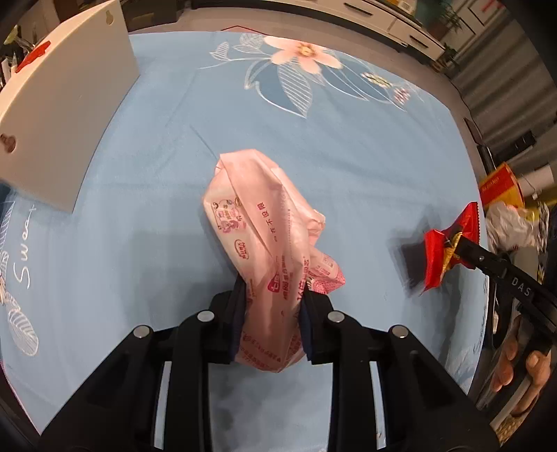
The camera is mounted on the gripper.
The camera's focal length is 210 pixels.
| deeper of the spot at [136, 180] and the spot at [358, 122] | The spot at [358, 122] |
| the pale blue floral cloth at pixel [348, 146] range from camera | 7.5 in |
| distance from the pale blue floral cloth at pixel [348, 146] to the crumpled pink wrapper at pixel [259, 240] | 5.6 in |
| further back: the spot at [284, 63] or the crumpled pink wrapper at pixel [259, 240] | The spot at [284, 63] |
| the spot at [230, 326] z-depth | 2.9 in |
